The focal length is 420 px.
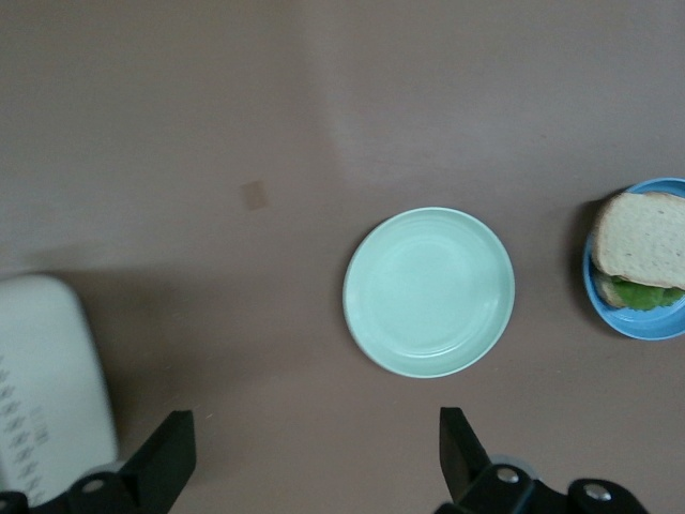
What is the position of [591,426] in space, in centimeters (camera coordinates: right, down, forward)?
(32.6, 21.9, 54.6)

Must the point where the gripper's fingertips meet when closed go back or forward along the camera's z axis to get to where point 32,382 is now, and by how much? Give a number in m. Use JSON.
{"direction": "forward", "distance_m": 0.185}

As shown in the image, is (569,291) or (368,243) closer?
(368,243)

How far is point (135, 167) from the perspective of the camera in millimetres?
452

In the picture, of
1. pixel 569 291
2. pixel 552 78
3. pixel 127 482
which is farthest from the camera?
pixel 569 291

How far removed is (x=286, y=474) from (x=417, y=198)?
0.375 metres

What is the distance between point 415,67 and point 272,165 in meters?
0.197

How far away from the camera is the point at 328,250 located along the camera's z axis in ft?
1.589

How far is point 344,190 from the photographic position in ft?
1.568

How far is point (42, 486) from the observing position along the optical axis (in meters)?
0.341

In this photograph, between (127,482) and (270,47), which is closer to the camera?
(127,482)

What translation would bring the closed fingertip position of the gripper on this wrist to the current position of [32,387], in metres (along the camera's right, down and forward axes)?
(-0.255, 0.044, 0.184)

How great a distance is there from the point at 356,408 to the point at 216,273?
23.6cm

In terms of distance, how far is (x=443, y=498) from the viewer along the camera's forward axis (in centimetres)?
53.8

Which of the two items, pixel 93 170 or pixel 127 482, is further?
pixel 93 170

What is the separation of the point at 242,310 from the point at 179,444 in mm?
352

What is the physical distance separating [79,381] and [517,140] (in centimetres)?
54.6

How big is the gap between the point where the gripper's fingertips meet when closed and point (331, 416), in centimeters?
36.8

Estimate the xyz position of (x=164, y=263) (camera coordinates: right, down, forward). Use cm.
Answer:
(-20.5, 0.3, 46.8)

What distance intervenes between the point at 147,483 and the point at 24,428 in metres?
0.307

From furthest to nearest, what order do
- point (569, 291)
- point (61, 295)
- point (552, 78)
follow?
point (569, 291) → point (552, 78) → point (61, 295)

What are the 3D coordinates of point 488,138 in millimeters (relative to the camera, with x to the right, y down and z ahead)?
(168, -145, 487)

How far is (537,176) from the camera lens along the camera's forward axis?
499 mm

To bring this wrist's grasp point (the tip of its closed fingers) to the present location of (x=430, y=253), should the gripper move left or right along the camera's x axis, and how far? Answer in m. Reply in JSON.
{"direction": "right", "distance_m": 0.110}

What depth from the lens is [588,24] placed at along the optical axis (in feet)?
1.582

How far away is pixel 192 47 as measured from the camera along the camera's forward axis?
17.44 inches

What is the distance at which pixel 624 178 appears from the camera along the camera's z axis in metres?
0.511
